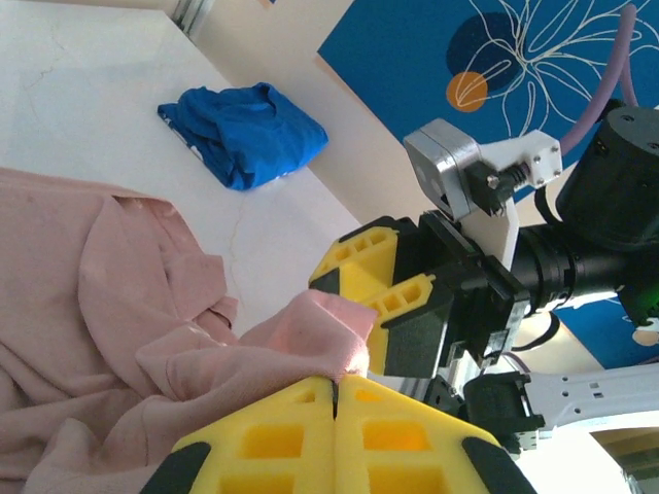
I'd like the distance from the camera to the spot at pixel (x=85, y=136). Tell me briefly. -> Estimated at 0.454 metres.
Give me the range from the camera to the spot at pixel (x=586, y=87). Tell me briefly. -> Looks like 0.557 metres.
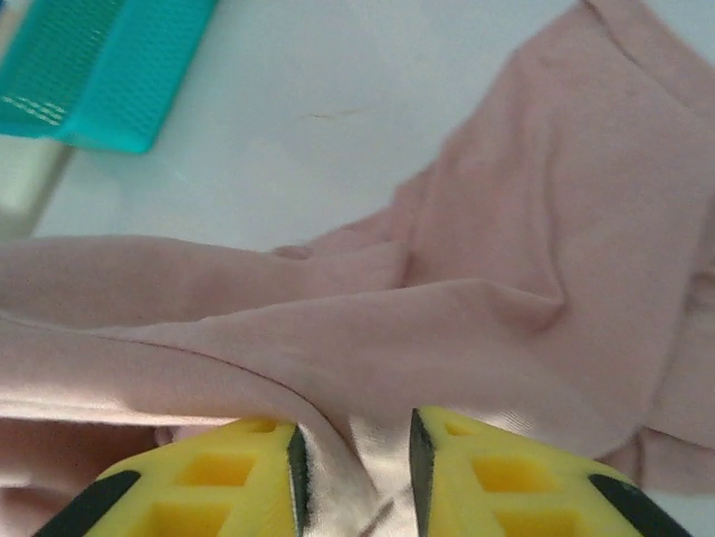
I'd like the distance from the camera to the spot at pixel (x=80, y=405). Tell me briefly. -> Estimated at 0.081 metres.
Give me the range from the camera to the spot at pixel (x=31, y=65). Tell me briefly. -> Looks like 0.587 metres.
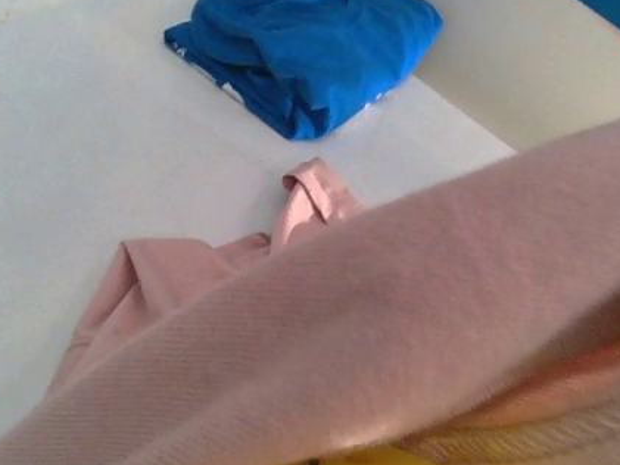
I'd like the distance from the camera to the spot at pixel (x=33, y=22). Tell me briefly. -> Estimated at 0.462 metres.
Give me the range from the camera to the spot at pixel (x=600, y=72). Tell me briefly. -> Looks like 0.576 metres.
